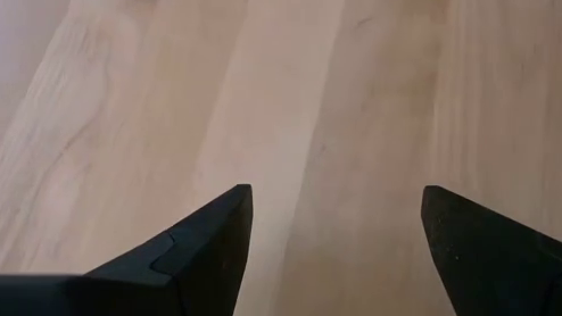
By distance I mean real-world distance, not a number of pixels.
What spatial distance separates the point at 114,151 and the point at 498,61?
176 millimetres

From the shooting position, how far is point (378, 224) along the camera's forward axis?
145mm

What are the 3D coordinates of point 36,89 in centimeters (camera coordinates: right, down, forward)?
(-11.8, -3.4, 18.4)

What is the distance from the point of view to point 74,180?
168mm

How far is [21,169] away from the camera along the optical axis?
0.568ft

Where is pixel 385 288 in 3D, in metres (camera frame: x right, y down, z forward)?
(0.039, 0.049, 0.138)

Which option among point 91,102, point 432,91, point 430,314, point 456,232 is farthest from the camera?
point 91,102

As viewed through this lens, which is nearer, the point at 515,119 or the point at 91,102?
the point at 515,119

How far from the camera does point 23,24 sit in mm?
196

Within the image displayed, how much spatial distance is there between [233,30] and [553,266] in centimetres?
15.9

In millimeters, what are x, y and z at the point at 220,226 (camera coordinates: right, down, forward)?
(-13, 14, 79)

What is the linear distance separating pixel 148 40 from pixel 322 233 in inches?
4.94

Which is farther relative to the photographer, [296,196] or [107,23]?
[107,23]

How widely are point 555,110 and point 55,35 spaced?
23.9 centimetres

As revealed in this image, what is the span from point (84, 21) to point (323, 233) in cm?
16.1

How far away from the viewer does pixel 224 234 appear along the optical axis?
0.265ft

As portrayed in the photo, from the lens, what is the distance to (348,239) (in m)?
0.145

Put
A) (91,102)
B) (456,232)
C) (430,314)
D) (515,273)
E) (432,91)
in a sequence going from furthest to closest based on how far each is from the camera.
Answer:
(91,102), (432,91), (430,314), (456,232), (515,273)

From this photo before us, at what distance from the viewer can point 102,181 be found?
16.6 cm

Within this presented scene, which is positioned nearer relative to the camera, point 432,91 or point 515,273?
point 515,273

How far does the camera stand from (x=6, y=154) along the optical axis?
17.6cm

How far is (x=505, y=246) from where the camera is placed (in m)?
0.067

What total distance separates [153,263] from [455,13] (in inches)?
6.57
